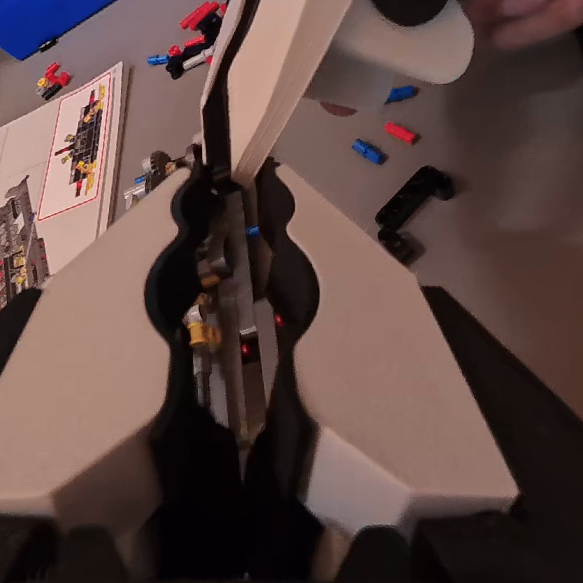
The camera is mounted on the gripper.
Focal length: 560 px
farther from lens, the chassis at (226, 299) or pixel (487, 365) = The chassis at (226, 299)
farther from lens, pixel (561, 333) or pixel (140, 87) = Pixel (140, 87)
camera depth of pixel (190, 400) = 8.5 inches
the chassis at (226, 299) to pixel (190, 400) dist = 1.8 inches
3D dist pixel (561, 333) to pixel (487, 365) = 4.7 inches
